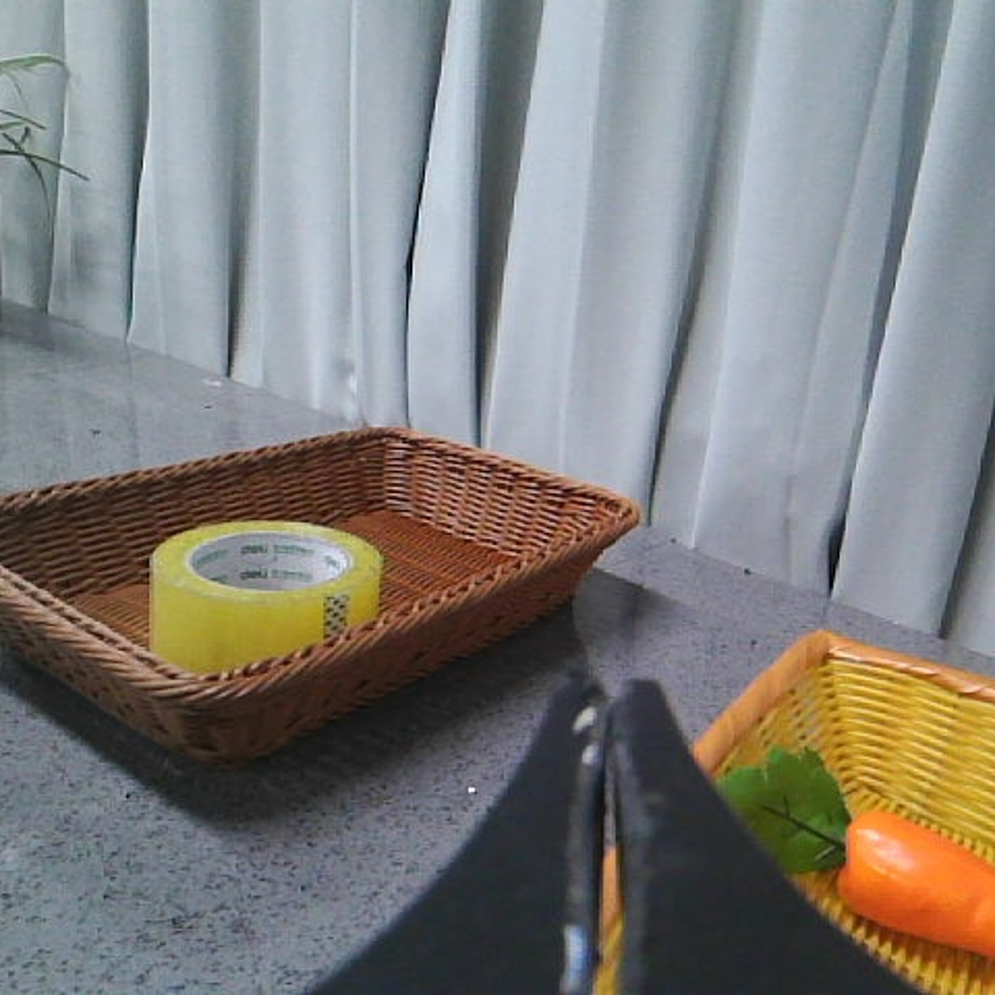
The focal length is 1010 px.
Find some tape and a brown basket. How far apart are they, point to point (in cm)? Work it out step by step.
Tape: at (282, 602), depth ≈ 46.4 cm
Brown basket: at (486, 537), depth ≈ 69.6 cm
Difference in the image plane ≈ 6.6 cm
Depth difference = 69.6 − 46.4 = 23.2 cm
Straight-line distance = √(difference in the image plane² + depth difference²) = √(6.6² + 23.2²) = 24.1 cm
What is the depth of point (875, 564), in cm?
69.6
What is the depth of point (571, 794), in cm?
8.6
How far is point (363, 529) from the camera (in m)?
0.696
